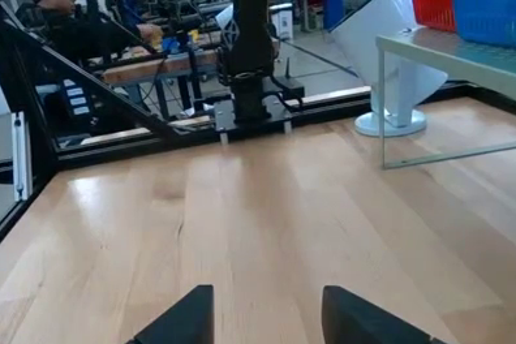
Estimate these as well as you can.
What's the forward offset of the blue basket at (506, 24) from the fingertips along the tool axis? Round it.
22 centimeters

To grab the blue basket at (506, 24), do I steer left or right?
right

